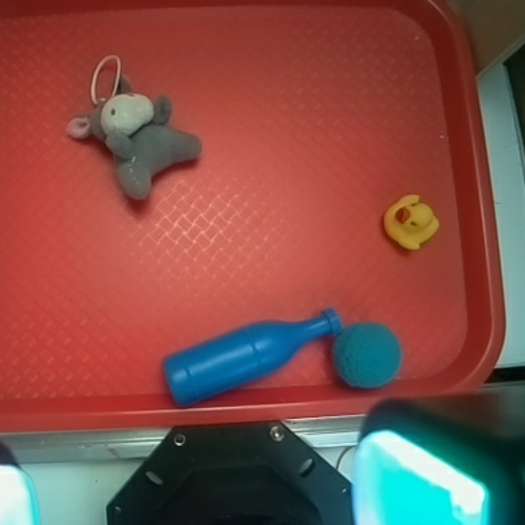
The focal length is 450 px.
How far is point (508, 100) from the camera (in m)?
0.31
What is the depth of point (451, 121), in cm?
29.9
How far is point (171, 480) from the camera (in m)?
0.27
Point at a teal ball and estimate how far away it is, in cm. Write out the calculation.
Location: (368, 355)
Endpoints: (333, 355), (402, 355)
Span in the image = 402 - 333 = 69 px
True span ≈ 4.1 cm
Distance = focal length × true span / span in the image = 450 × 4.1 / 69 = 26.7 cm
